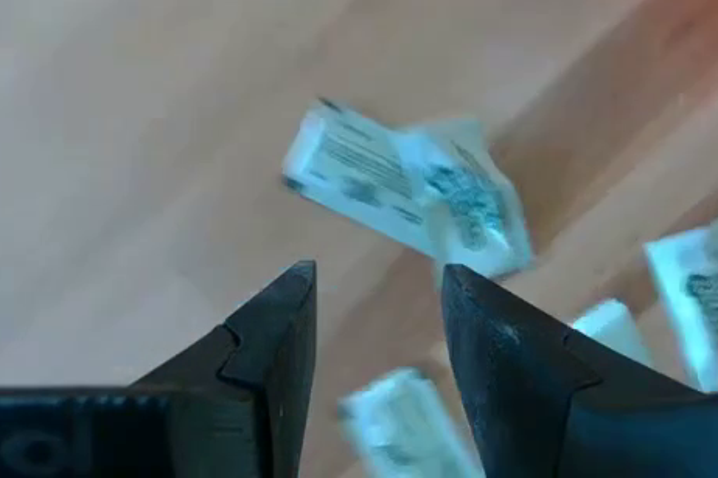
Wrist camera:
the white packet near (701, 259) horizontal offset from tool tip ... right 0.125 m
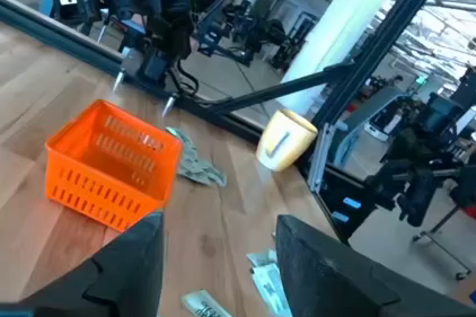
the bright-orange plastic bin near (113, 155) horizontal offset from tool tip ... left 0.107 m
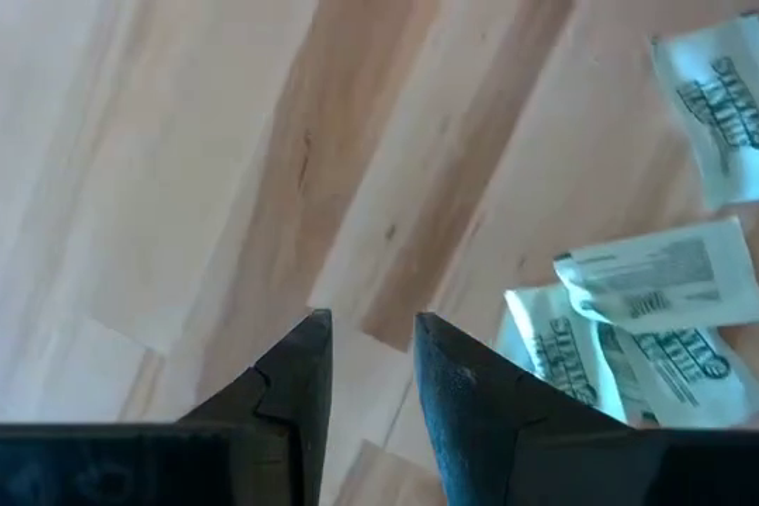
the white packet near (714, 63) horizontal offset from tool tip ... right 0.118 m
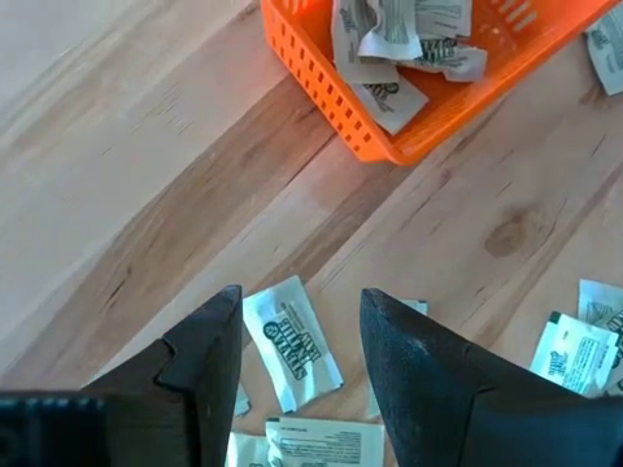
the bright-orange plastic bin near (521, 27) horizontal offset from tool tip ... right 0.136 m
